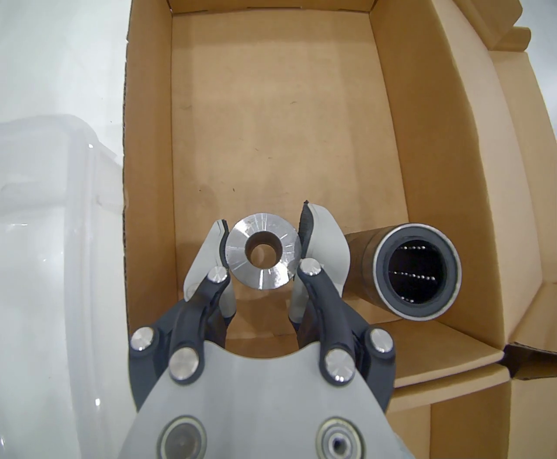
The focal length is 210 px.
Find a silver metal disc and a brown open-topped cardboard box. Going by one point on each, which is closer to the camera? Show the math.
Silver metal disc: pixel (273, 277), depth ≈ 10.6 cm
Brown open-topped cardboard box: pixel (407, 110), depth ≈ 17.3 cm
Comparison: 10.6 < 17.3
Closer: silver metal disc
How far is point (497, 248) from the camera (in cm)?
11.6
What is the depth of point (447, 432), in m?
0.149
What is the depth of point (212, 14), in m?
0.192
